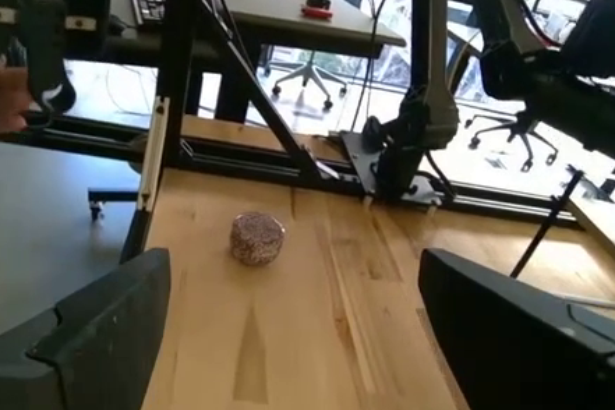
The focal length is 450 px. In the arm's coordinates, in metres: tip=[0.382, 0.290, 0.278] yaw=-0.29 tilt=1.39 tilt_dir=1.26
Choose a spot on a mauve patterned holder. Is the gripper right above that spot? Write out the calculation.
Mauve patterned holder: at (257, 229)
Spot straight below the gripper: below the image
Offset right in the image ≈ 0.018 m
Offset up in the image ≈ 0.336 m
Image right, in the arm's axes = (cos(yaw), sin(yaw)) = (cos(-0.29), sin(-0.29)) = (0.958, -0.286)
Image up, in the arm's axes = (-sin(yaw), cos(yaw)) = (0.286, 0.958)
Move = offset right · image right + offset up · image up = 0.018 · (0.958, -0.286) + 0.336 · (0.286, 0.958) = (0.113, 0.317) m
Goal = tip + move = (0.382, 0.290) + (0.113, 0.317) = (0.495, 0.607) m
Length of the move = √(0.113² + 0.317²) = 0.337 m
Lined up (within 0.02 m)? 0.337 ≥ 0.02, so no
